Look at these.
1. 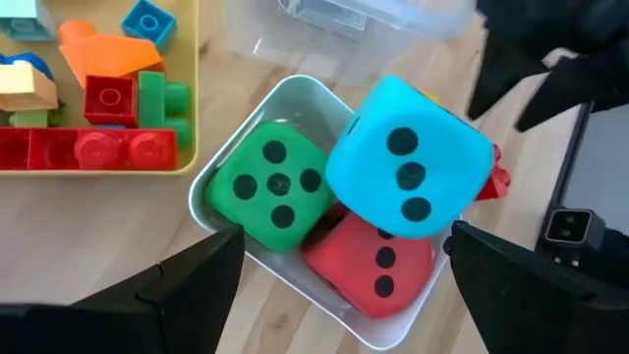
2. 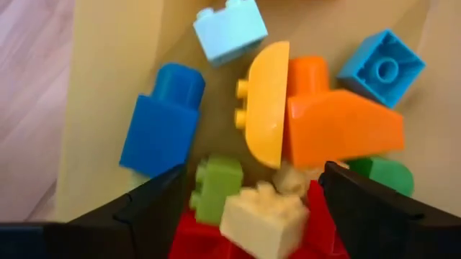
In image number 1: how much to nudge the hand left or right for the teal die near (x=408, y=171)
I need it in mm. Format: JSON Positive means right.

{"right_mm": 42}

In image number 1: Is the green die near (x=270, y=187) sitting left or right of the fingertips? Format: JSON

{"value": "left"}

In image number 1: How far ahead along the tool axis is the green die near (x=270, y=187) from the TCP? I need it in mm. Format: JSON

{"value_mm": 116}

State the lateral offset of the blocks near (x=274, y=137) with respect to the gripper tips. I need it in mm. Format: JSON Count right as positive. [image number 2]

{"right_mm": 11}

